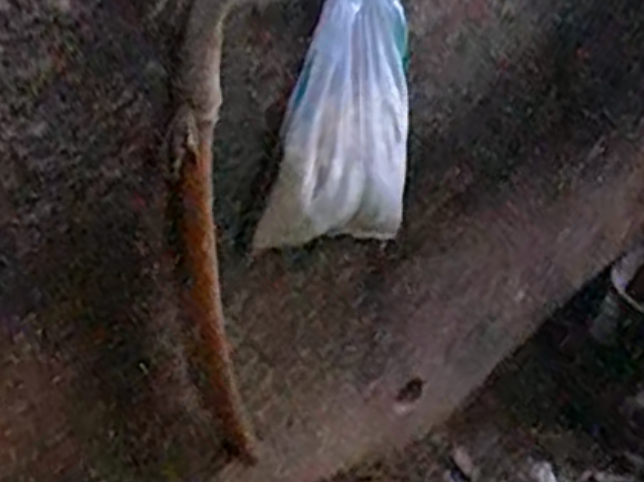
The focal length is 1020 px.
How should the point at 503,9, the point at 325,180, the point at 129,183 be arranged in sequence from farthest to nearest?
the point at 503,9 > the point at 325,180 > the point at 129,183

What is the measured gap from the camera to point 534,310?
2206mm

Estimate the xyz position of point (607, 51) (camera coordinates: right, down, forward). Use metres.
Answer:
(0.559, -0.372, 2.018)

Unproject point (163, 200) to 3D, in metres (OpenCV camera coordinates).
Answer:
(-0.204, -0.052, 1.311)

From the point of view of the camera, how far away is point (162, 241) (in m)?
1.356

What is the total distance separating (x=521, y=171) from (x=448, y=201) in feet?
0.615

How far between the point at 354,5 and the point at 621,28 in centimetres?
88.2

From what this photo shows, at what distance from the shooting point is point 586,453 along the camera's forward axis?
2166 mm

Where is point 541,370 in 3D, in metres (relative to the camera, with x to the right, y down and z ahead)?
(0.506, 0.299, 2.377)

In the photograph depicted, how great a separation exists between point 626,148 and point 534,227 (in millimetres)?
285

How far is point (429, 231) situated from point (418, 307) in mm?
146

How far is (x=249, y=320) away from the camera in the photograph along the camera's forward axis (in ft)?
5.094

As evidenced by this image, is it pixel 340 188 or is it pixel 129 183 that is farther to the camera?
pixel 340 188

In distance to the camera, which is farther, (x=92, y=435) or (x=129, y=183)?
(x=92, y=435)

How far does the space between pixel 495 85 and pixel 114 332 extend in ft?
2.753

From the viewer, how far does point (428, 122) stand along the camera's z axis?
69.63 inches

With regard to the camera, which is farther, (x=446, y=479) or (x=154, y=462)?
(x=446, y=479)

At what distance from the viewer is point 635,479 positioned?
2.090 metres

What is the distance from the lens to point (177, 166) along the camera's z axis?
4.196 ft

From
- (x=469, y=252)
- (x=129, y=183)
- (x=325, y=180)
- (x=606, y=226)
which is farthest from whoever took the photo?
(x=606, y=226)

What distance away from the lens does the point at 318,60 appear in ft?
4.467

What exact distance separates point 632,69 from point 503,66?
1.258 ft

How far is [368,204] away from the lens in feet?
5.060
